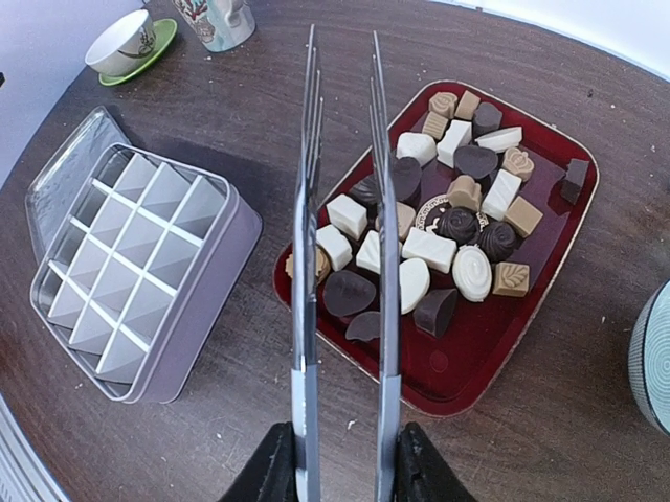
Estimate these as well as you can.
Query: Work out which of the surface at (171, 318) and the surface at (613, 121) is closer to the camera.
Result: the surface at (171, 318)
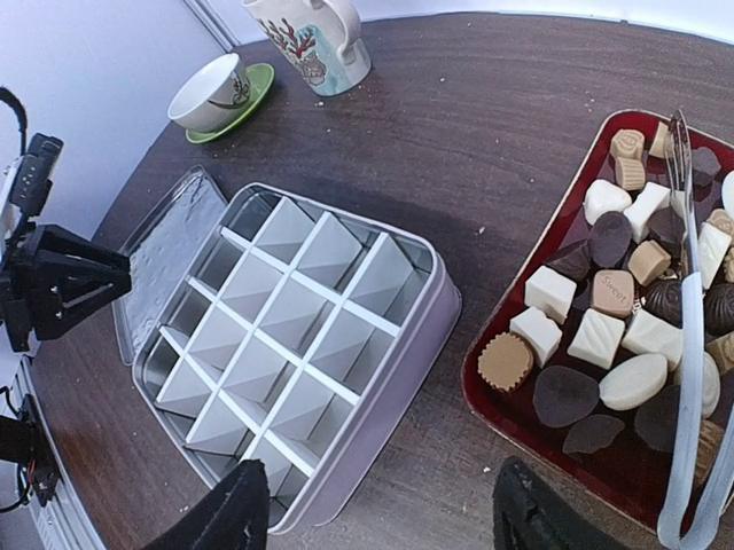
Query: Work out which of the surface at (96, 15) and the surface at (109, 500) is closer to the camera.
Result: the surface at (109, 500)
